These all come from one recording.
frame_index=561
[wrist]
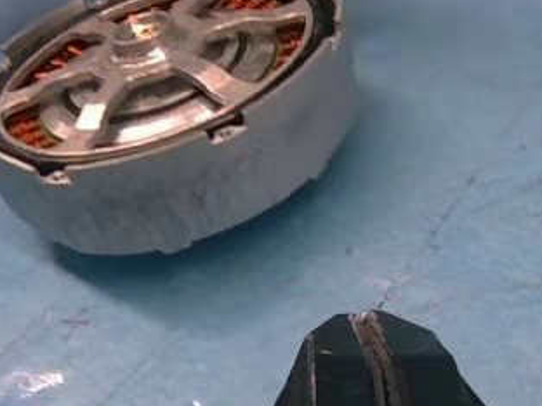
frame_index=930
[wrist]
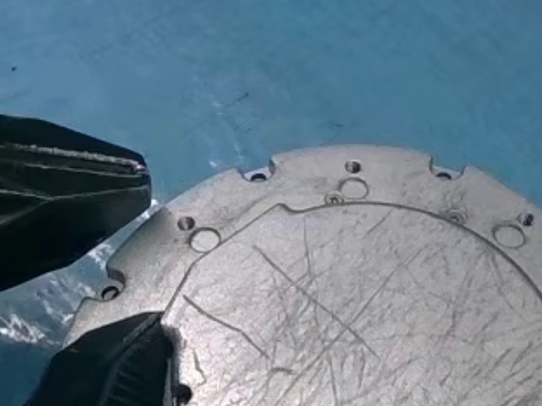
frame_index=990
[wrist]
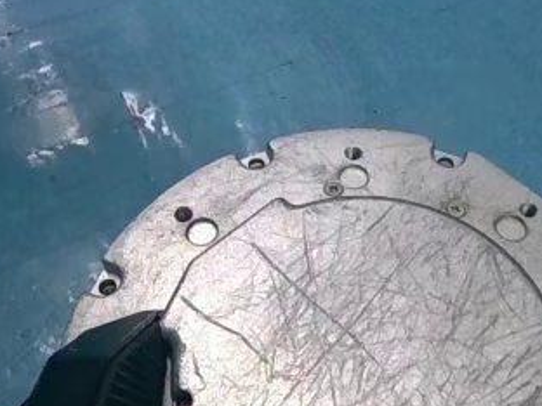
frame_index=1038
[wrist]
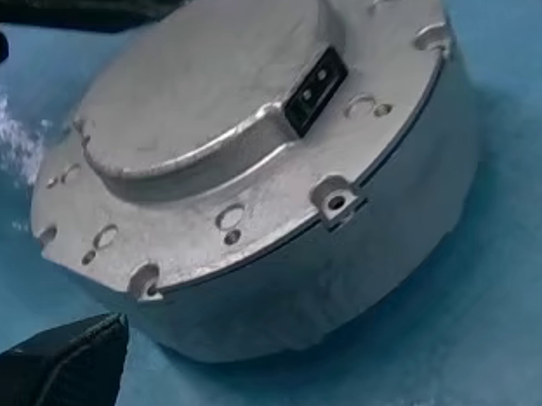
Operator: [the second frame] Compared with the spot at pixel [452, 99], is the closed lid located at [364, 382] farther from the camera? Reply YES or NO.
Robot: NO.
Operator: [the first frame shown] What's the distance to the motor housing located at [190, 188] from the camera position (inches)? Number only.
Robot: 5.6
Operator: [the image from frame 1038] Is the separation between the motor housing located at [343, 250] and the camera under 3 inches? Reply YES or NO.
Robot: NO.
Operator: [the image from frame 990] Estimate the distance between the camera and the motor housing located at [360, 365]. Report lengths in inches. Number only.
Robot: 3.7
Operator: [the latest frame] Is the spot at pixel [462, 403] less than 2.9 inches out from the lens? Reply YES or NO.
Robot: NO.
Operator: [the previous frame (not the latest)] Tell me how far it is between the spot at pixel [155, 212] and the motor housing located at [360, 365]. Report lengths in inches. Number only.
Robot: 1.7
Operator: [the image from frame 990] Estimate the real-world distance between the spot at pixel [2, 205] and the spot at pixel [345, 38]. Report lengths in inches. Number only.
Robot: 3.9
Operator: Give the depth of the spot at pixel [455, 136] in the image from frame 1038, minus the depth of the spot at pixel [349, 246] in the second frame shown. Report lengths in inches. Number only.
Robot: 0.9
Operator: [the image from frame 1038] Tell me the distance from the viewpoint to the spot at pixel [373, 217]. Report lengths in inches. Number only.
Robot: 4.6
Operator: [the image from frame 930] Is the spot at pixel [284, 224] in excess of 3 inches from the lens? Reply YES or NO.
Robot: YES.
